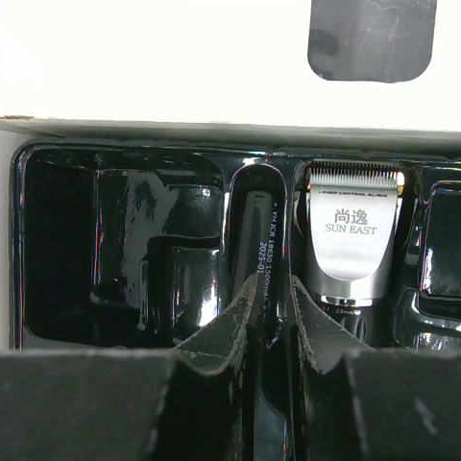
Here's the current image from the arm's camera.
How far back from the lens is the white cardboard box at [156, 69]?
(a) 9 centimetres
(b) 15 centimetres
(c) 5 centimetres
Answer: b
Can you see if the white cardboard box is left of the fingertips?
(a) Yes
(b) No
Answer: a
